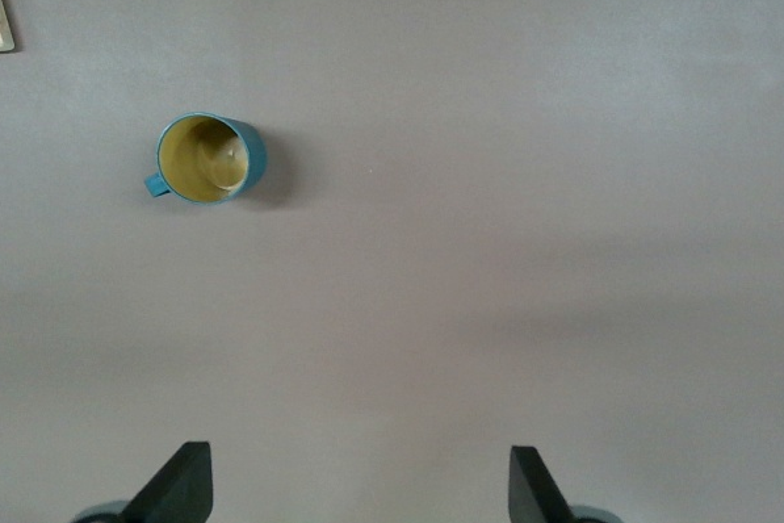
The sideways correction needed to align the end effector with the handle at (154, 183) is 0.212 meters left.
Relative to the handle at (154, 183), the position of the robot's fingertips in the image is lower.
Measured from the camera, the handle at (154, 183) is 0.468 meters away.
